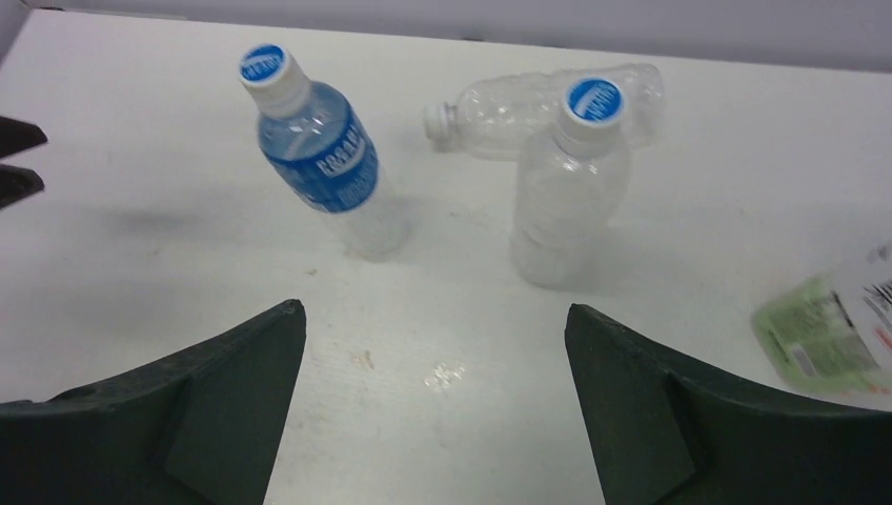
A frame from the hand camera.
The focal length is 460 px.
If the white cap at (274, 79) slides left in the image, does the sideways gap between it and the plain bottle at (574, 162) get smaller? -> no
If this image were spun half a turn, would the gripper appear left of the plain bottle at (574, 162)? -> no
